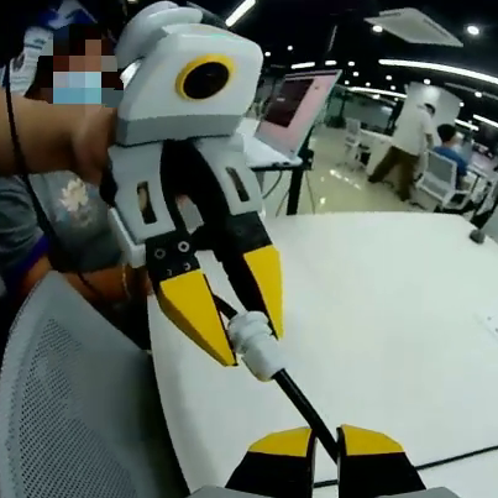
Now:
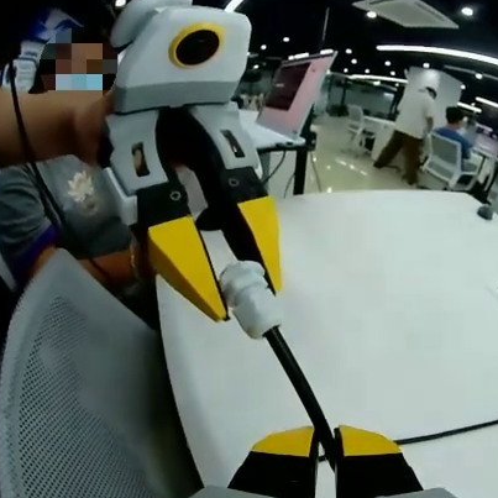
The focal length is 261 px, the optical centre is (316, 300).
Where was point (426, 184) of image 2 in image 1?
[419, 201]
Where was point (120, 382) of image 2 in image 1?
[113, 404]
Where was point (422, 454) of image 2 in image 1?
hidden
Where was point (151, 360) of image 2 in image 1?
[142, 381]
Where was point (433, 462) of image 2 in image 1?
hidden
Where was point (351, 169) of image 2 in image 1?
[345, 182]
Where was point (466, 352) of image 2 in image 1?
[451, 383]
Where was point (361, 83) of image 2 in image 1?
[361, 96]
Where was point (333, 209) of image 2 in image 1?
[329, 231]
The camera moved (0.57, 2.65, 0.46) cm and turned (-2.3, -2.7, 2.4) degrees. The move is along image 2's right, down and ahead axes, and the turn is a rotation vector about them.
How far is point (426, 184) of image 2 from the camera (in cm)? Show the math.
In image 1: (419, 201)
Lens distortion: too large to triangulate
Depth ≈ 290.9 cm
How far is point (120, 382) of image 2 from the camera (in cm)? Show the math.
In image 1: (113, 404)
Lens distortion: too large to triangulate
Depth ≈ 21.9 cm
